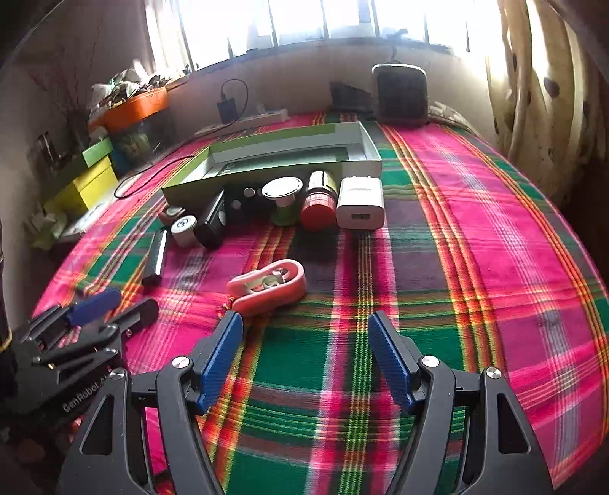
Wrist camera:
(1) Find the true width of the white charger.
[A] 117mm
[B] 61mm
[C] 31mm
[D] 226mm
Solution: C
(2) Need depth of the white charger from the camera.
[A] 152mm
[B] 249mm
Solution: A
